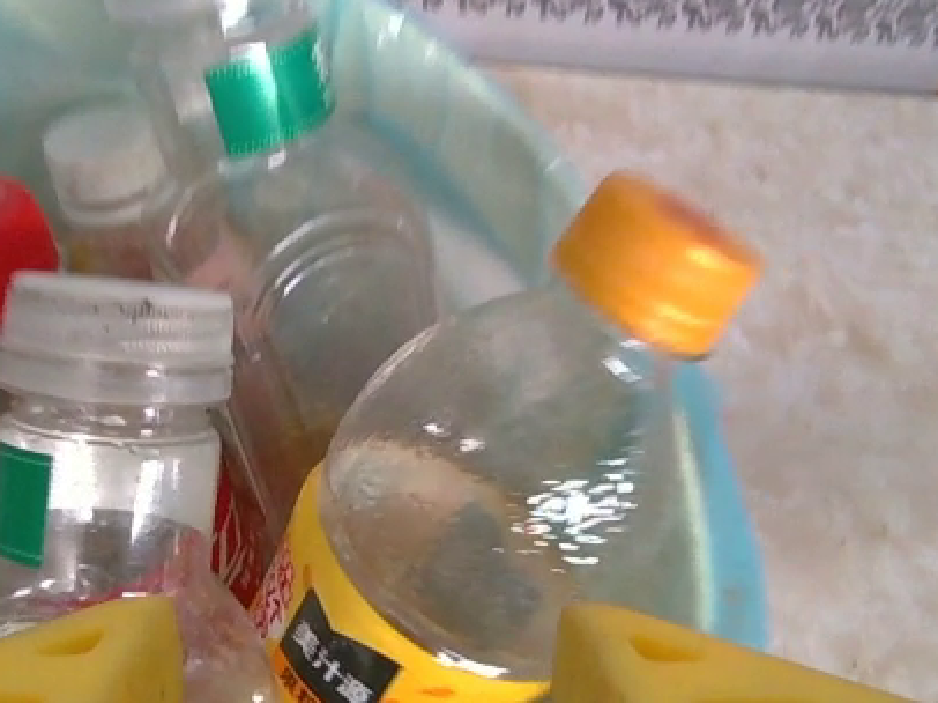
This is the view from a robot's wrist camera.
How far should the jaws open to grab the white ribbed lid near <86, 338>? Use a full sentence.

The white ribbed lid near <86, 338> measures 2.0 centimetres across.

